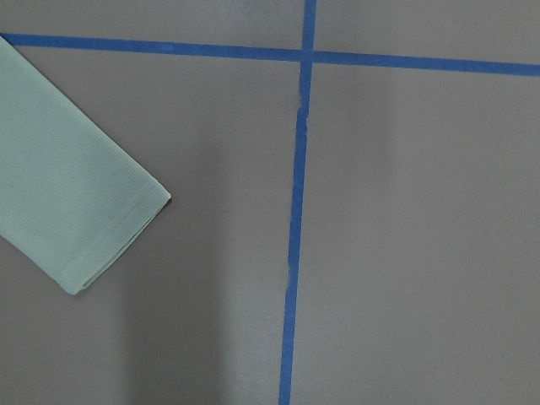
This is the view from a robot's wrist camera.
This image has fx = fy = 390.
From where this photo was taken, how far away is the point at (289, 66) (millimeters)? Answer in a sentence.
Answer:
Looking through the camera, the point at (289, 66) is about 340 millimeters away.
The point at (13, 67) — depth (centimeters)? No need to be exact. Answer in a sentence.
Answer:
The camera is separated from the point at (13, 67) by 34 centimeters.
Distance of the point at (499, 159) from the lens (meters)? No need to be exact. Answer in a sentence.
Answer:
The camera sees the point at (499, 159) at a depth of 0.34 meters.
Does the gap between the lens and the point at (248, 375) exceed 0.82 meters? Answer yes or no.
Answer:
No.
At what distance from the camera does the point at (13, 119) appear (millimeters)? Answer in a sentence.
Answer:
From the lens, the point at (13, 119) is about 341 millimeters away.
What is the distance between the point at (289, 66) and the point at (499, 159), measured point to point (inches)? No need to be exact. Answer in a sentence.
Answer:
The distance from the point at (289, 66) to the point at (499, 159) is 8 inches.
